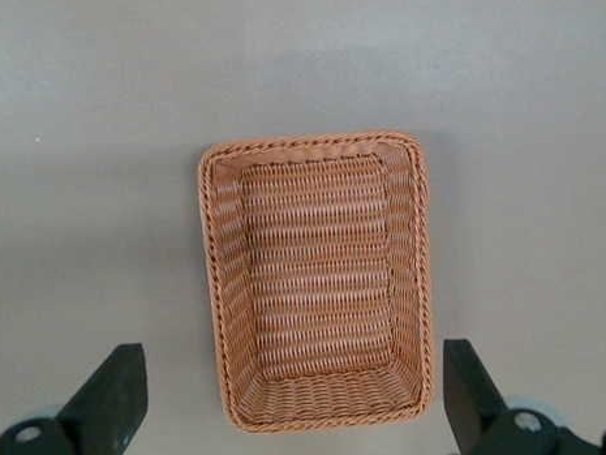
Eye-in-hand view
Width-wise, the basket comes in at 24 centimetres.
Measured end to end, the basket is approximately 34 centimetres.
